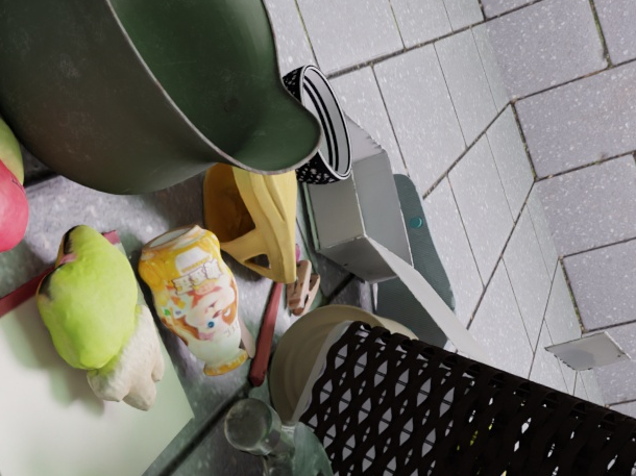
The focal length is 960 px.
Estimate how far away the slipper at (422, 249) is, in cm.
115.5
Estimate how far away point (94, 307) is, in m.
0.57
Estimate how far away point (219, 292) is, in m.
0.78
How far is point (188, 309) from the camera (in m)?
0.67
